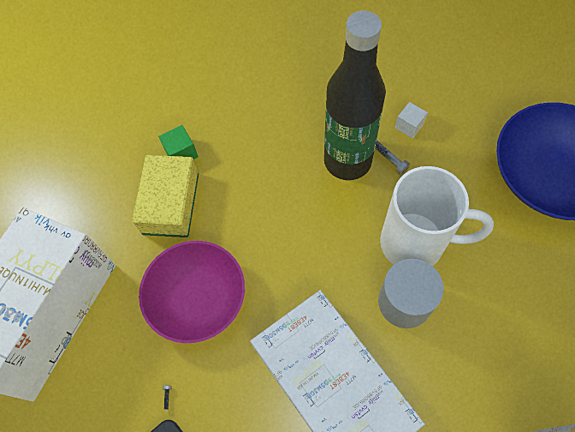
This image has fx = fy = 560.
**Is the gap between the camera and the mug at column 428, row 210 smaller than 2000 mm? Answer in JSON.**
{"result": true}

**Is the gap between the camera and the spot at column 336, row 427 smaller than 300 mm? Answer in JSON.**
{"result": false}

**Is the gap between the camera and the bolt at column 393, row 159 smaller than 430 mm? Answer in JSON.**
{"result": false}

